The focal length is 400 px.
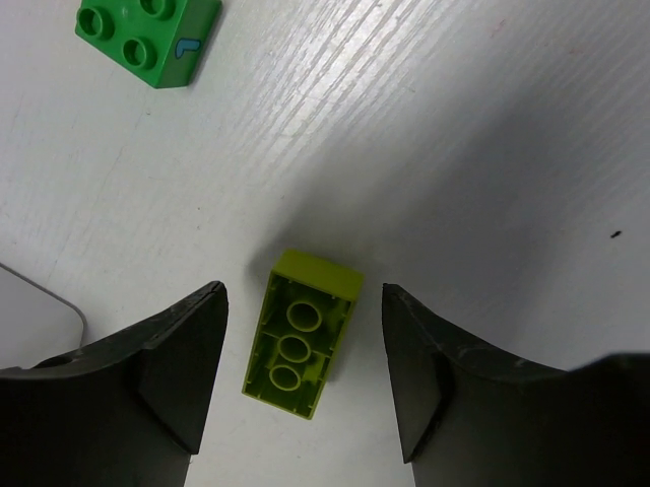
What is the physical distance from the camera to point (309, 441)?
20.3 centimetres

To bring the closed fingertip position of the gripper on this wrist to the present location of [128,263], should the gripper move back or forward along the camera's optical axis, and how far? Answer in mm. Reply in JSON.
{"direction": "forward", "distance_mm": 34}

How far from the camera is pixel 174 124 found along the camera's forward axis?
0.149m

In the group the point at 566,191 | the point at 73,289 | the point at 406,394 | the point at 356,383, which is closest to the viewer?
the point at 406,394

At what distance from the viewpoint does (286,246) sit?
0.159 m

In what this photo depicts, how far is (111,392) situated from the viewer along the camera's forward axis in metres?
0.068

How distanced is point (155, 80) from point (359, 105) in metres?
0.065

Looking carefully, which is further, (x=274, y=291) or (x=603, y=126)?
(x=274, y=291)

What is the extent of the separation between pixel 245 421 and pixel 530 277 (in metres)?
0.155

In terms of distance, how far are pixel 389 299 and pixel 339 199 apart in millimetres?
41

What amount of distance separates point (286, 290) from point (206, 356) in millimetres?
42

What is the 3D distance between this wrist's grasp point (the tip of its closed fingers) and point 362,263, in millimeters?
25

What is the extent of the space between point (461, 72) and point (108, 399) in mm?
123

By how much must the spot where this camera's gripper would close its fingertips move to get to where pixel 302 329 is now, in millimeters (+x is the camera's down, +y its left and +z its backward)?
(14, 0, 0)

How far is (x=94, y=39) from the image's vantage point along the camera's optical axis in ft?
0.403

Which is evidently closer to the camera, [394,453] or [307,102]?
[307,102]

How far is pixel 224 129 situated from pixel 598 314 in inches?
5.88

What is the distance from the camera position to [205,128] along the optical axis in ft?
0.483

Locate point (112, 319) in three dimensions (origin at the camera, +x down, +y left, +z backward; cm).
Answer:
(3.7, 10.4, -20.2)

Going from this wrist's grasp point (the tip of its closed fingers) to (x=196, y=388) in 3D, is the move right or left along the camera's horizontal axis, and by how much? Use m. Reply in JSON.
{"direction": "left", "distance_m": 0.029}

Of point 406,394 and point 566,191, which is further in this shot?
point 566,191

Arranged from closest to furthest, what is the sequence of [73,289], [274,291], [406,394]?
1. [406,394]
2. [274,291]
3. [73,289]

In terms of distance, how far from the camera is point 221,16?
0.426 feet

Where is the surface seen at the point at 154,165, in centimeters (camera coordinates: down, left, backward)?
(-3.3, 6.5, -15.9)

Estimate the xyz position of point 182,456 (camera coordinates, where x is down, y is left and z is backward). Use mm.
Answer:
(54, 35, -103)

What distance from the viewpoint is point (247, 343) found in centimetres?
18.6

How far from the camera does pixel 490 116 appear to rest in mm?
123
